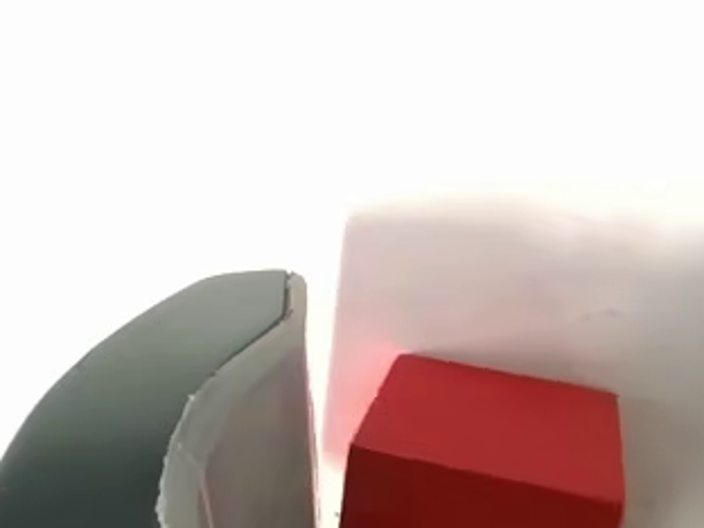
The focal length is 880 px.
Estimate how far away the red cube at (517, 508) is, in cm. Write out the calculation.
Actual size ~ 3.9 cm
Opposite edges: (343, 488), (621, 520)
Size in pixels = sqrt((621 - 343)**2 + (520 - 488)**2) = 280 px
Depth = focal length * actual size / size in pixels = 880 * 3.9 / 280 = 12.3 cm
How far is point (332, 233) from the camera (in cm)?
16.3
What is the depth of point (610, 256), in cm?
14.9
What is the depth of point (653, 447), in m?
0.159
